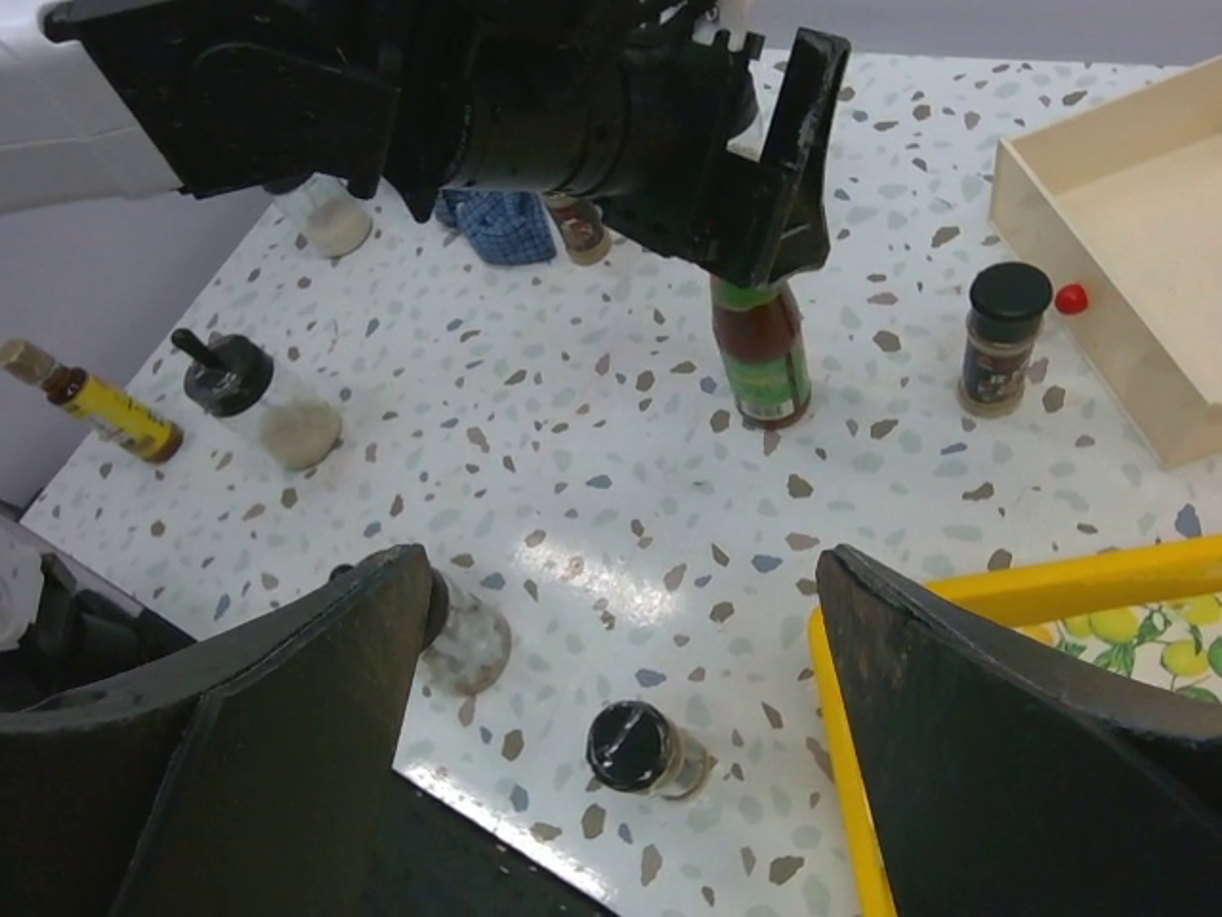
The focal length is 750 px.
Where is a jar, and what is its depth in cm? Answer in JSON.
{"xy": [638, 753], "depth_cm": 34.3}
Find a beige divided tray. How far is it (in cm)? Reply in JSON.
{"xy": [1104, 195], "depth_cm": 52.7}
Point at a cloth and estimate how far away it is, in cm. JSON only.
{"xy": [506, 228], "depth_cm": 65.0}
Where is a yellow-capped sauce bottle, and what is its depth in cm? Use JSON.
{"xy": [125, 421], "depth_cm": 64.5}
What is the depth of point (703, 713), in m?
0.448
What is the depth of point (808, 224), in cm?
34.7
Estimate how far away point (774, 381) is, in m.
0.470
